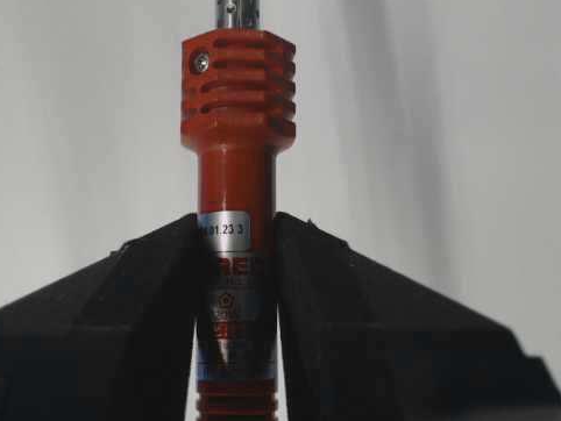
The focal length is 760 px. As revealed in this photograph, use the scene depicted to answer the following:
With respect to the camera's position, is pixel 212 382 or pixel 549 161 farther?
pixel 549 161

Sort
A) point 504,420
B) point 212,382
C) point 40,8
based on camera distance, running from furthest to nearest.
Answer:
1. point 40,8
2. point 212,382
3. point 504,420

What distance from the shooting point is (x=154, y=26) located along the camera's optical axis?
0.219m

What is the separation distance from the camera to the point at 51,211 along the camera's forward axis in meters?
0.226

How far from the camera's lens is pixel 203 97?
0.498 ft

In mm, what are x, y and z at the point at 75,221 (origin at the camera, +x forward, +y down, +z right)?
(227, 3, -62)

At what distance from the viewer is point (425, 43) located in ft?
0.736

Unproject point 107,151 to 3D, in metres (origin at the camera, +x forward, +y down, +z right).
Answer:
(0.224, -0.018, -0.052)

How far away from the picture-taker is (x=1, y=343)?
7.8 cm

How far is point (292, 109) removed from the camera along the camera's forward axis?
0.156 metres

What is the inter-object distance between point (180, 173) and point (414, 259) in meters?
0.076

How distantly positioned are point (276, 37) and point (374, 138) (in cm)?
7.9

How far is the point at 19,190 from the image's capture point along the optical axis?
225 mm

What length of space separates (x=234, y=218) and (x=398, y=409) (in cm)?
8.3

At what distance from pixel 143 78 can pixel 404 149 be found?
3.16 inches

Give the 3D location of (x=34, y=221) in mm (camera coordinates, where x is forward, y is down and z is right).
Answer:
(226, 3, -75)

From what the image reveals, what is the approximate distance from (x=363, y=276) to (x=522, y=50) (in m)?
0.146

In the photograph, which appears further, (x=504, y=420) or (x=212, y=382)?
(x=212, y=382)

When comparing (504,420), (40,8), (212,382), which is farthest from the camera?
(40,8)

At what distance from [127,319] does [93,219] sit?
0.147m

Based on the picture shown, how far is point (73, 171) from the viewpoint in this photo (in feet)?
0.737

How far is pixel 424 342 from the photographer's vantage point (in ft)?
0.260

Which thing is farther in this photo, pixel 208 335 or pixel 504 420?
pixel 208 335
